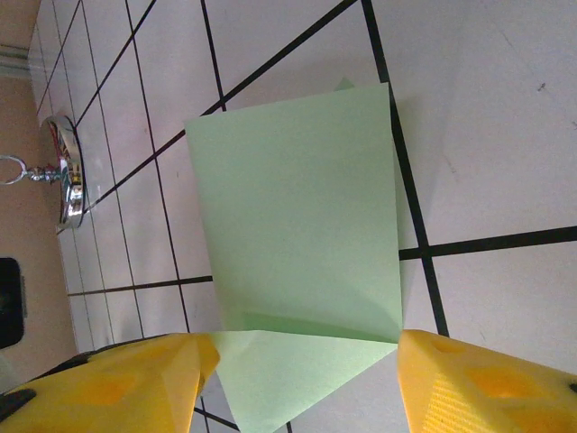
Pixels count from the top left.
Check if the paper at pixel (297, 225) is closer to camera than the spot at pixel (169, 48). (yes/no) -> Yes
